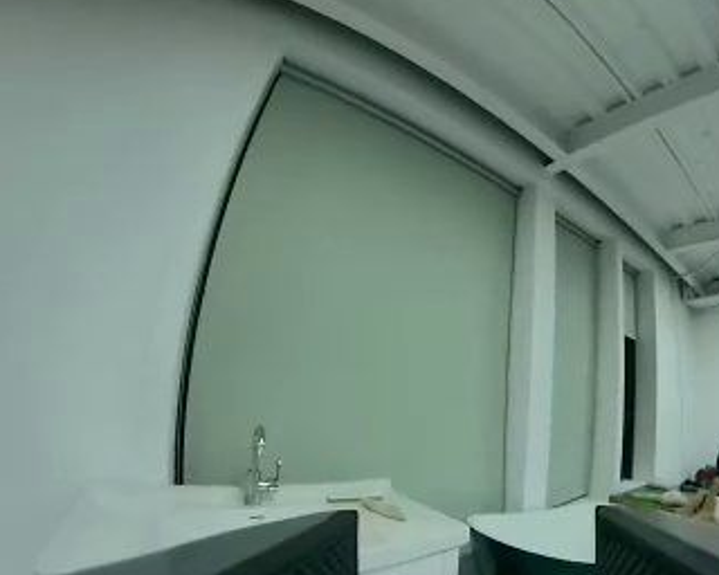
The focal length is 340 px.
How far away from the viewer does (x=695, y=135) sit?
1.338 meters

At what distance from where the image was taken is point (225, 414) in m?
1.159

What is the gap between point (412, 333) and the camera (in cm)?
150.1

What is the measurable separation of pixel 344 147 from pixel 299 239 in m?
0.489

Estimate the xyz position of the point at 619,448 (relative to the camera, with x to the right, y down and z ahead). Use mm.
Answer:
(1736, 1116, 1707)

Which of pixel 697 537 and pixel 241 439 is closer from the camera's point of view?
pixel 697 537

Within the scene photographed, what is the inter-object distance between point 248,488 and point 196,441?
0.861 feet

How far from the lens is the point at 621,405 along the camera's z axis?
70.73 inches

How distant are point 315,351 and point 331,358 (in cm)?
6.6

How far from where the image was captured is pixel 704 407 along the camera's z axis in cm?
233.3

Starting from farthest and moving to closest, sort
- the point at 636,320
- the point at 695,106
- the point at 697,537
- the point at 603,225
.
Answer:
the point at 636,320 > the point at 603,225 > the point at 695,106 > the point at 697,537

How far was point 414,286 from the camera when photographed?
1556 millimetres

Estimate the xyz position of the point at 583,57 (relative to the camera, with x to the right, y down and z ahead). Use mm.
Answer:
(971, -1205, 1307)

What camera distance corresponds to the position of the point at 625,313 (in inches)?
94.39

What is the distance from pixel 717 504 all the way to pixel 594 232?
2128 mm

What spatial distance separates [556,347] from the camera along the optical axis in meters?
1.843

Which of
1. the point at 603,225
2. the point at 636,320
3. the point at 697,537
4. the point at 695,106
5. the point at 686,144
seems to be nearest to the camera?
the point at 697,537

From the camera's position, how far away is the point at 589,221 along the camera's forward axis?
2.083m

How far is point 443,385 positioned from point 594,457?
58.13 inches

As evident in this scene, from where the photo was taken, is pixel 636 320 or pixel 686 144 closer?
pixel 686 144

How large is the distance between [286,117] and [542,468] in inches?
82.47

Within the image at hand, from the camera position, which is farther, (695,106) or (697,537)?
(695,106)

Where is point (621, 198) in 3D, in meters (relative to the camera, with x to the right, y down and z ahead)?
(1.819, -0.738, 1.976)
